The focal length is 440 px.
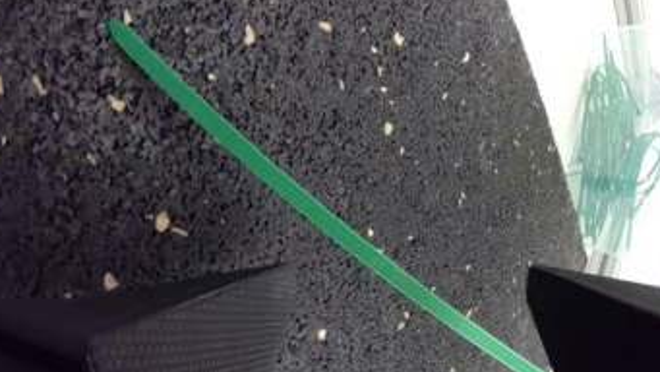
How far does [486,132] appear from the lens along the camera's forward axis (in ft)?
0.74

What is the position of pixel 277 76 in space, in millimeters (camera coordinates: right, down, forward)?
(-17, -33, 132)

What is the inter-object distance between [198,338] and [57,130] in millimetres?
60

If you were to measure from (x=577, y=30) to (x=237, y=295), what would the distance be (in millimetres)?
422

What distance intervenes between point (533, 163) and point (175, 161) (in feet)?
0.81

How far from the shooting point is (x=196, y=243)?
120 mm

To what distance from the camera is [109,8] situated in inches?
3.64

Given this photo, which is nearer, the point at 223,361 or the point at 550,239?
the point at 223,361

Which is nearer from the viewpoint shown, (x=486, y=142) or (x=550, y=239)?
(x=486, y=142)

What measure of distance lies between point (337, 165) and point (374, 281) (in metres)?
0.05

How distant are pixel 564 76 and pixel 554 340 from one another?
334mm

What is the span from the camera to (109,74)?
0.10m

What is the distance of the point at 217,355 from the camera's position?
0.07 metres

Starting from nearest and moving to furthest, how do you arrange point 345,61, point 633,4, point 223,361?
point 223,361 < point 345,61 < point 633,4

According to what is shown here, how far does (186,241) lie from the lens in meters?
0.12

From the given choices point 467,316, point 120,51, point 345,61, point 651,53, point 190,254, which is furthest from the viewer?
point 651,53

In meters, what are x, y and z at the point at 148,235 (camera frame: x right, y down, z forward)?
(-0.049, 0.013, 0.110)

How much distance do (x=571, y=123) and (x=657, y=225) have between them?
14.6cm

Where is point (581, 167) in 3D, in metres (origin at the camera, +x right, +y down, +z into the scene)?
(0.219, -0.014, 0.340)

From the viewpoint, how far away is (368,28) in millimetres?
154

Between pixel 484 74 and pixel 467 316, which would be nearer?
pixel 484 74

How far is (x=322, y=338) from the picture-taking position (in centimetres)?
15.9

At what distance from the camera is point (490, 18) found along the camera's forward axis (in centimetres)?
21.4
